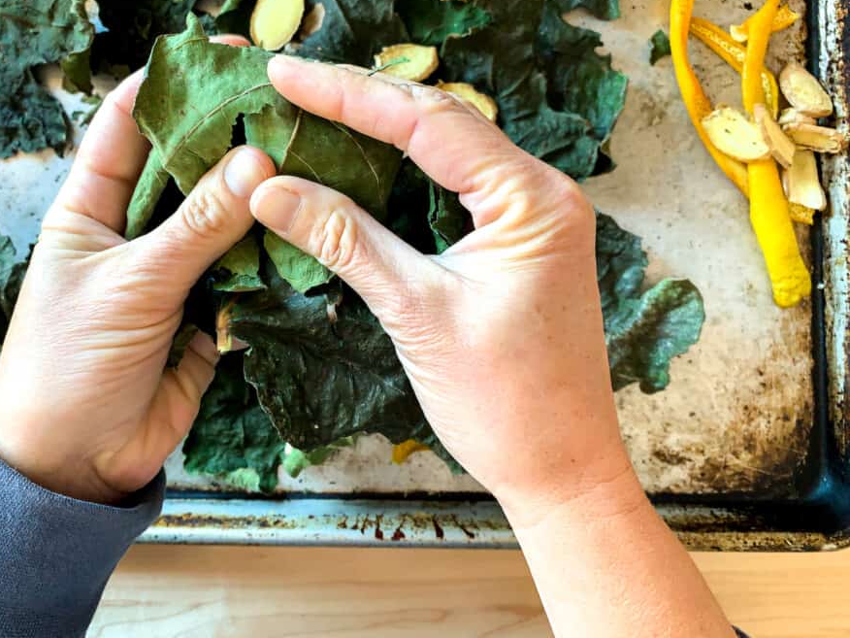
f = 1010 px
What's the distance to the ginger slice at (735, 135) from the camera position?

15.9 inches

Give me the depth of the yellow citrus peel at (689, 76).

16.0 inches

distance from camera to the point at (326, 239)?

12.0 inches

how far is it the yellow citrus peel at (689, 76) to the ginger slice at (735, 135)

1.2 inches

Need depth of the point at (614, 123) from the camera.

16.0 inches

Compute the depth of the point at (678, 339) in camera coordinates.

15.6 inches

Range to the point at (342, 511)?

15.4 inches

